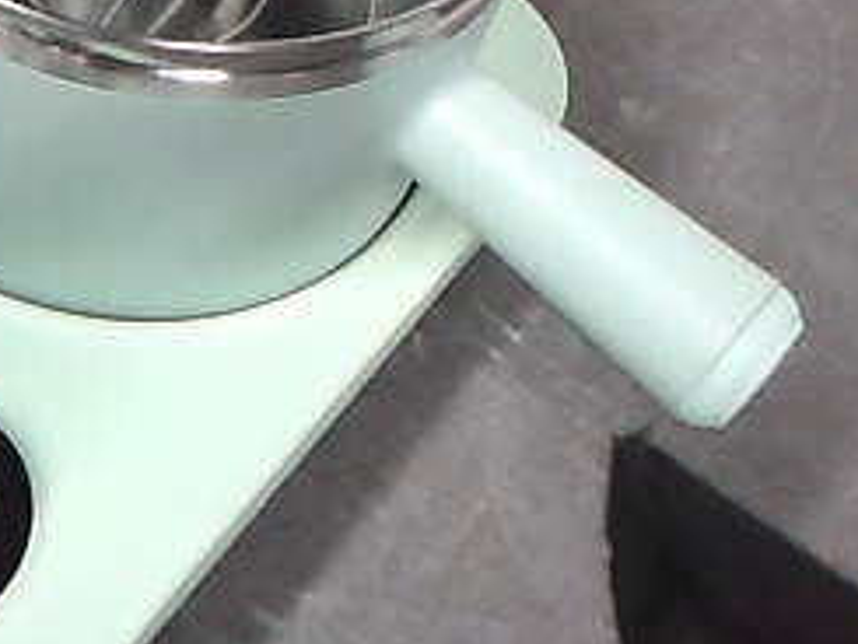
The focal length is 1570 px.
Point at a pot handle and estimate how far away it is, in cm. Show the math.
Pixel: (684, 313)
Edge pixels: (435, 94), (762, 380)
Size in the image = sqrt((762 - 435)**2 + (380 - 94)**2) = 434 px
Actual size ~ 8.0 cm
Distance from the camera = focal length * actual size / size in the image = 1570 * 8.0 / 434 = 28.9 cm
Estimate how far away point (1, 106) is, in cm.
28.8
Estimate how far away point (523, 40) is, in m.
0.41
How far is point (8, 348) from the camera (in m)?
0.33
